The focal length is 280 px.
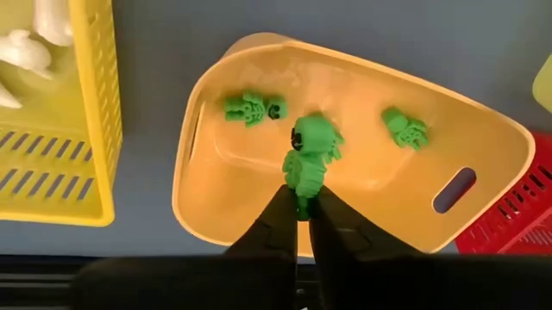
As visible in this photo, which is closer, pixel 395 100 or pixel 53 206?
pixel 53 206

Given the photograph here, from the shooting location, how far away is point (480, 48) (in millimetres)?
152

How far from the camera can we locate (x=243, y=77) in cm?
15.0

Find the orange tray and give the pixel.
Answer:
(207, 95)

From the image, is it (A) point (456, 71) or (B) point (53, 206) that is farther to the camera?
(A) point (456, 71)

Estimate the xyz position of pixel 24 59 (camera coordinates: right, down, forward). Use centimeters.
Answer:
(-11.8, -4.4, 13.0)

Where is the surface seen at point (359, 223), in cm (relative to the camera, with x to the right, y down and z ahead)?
(2.2, 1.8, 7.3)

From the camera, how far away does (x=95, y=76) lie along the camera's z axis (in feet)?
0.319

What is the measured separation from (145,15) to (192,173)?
0.078 meters

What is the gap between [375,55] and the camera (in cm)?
15.0

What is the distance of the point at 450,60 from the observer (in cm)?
15.5

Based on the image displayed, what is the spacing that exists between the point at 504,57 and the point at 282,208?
16.4cm

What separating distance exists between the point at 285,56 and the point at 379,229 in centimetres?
10.5

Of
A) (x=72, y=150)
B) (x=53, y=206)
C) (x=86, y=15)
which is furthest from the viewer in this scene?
(x=72, y=150)

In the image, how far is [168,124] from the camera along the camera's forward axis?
0.546 feet

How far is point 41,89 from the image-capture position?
0.146 meters

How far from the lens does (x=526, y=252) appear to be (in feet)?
0.757

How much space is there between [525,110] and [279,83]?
0.531ft
